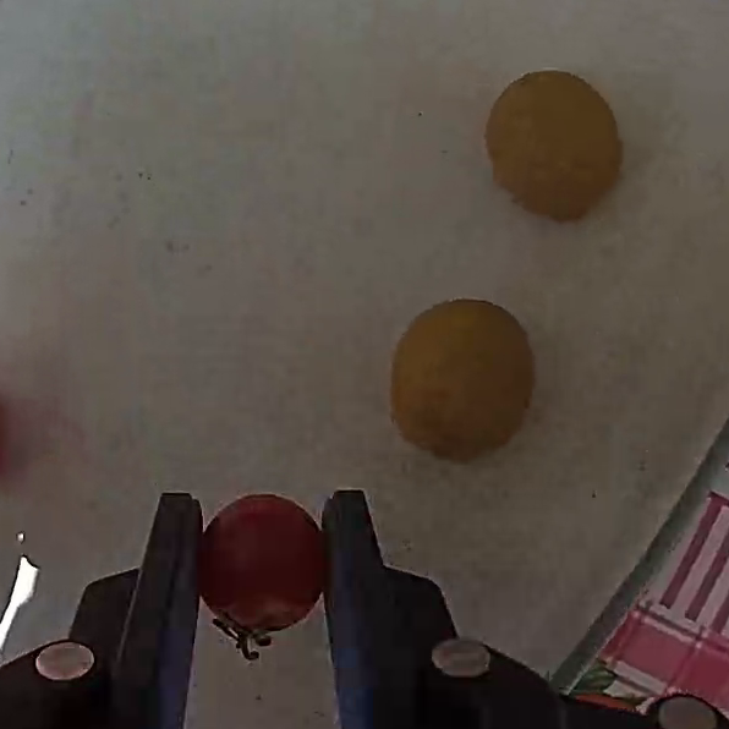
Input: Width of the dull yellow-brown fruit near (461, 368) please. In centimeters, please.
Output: 2.4 centimeters
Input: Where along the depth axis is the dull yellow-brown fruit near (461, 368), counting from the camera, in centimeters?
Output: 11.8 centimeters
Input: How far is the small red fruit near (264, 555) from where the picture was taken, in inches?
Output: 4.5 inches
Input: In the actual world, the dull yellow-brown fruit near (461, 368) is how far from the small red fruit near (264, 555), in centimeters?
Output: 4.3 centimeters
